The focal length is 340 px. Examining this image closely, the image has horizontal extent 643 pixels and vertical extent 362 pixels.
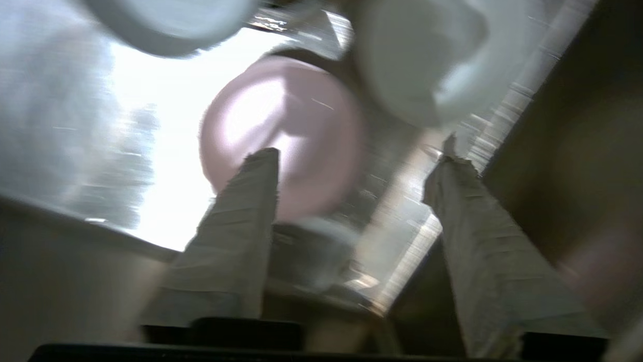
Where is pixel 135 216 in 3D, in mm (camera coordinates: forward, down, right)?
(301, 32, -167)

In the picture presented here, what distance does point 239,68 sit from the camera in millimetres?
276

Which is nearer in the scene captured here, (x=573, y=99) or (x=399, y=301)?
(x=573, y=99)

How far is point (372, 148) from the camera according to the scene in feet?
1.100

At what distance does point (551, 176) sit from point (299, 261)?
0.234 metres

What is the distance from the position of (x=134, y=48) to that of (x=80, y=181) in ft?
0.398

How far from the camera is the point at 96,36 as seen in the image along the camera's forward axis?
0.250 metres

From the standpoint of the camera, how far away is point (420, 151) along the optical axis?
328mm

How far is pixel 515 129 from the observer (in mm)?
287

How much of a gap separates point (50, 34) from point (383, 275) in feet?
1.136

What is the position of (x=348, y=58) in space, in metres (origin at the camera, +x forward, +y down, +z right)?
(0.292, -0.106, 0.023)

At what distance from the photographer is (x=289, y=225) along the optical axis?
0.324 metres

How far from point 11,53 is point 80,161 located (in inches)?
3.44

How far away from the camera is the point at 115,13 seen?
0.813 ft

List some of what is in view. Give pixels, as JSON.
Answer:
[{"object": "pink bowl", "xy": [303, 114]}]

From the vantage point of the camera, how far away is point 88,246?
281 millimetres
